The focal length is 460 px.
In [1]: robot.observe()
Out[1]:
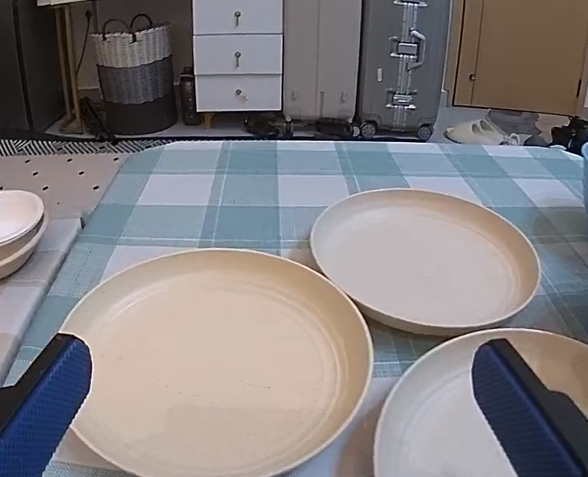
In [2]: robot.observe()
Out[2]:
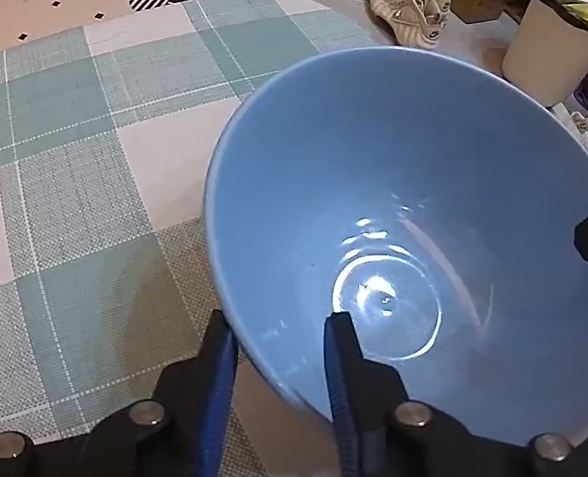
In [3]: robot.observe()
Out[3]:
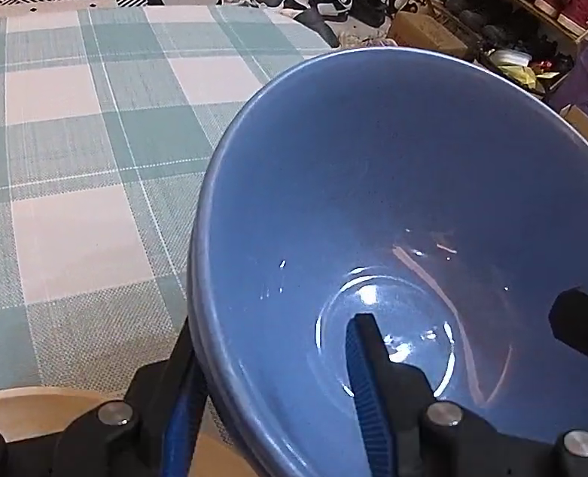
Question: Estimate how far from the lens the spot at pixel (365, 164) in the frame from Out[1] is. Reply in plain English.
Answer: The camera sees the spot at pixel (365, 164) in the frame from Out[1] at a depth of 69 centimetres.

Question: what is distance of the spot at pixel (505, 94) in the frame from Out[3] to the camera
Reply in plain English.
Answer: Looking through the camera, the spot at pixel (505, 94) in the frame from Out[3] is about 19 centimetres away.

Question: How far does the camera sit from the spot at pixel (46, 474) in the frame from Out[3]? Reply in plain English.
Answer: The range from the camera to the spot at pixel (46, 474) in the frame from Out[3] is 7 centimetres.

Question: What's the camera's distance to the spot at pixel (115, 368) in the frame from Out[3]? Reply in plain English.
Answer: Relative to the camera, the spot at pixel (115, 368) in the frame from Out[3] sits at a depth of 26 centimetres.

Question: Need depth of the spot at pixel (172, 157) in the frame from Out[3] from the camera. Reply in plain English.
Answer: The spot at pixel (172, 157) in the frame from Out[3] is at a depth of 38 centimetres.

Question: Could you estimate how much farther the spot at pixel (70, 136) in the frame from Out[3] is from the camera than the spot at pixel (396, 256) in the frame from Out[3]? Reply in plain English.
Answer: Along the optical axis, the spot at pixel (70, 136) in the frame from Out[3] lies beyond the spot at pixel (396, 256) in the frame from Out[3] by 14 centimetres.

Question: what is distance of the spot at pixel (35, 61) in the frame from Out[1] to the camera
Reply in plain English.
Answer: The spot at pixel (35, 61) in the frame from Out[1] appears at a camera distance of 208 centimetres.

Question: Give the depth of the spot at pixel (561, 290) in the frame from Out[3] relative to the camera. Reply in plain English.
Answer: The range from the camera to the spot at pixel (561, 290) in the frame from Out[3] is 19 centimetres.

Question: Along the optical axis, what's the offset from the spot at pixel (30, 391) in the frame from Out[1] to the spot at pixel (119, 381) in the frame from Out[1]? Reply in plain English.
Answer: Taking the spot at pixel (30, 391) in the frame from Out[1] as the reference, the spot at pixel (119, 381) in the frame from Out[1] is farther away by 25 centimetres.

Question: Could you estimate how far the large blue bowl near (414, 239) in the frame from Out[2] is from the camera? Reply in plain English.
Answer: The distance between the lens and the large blue bowl near (414, 239) in the frame from Out[2] is 24 centimetres.

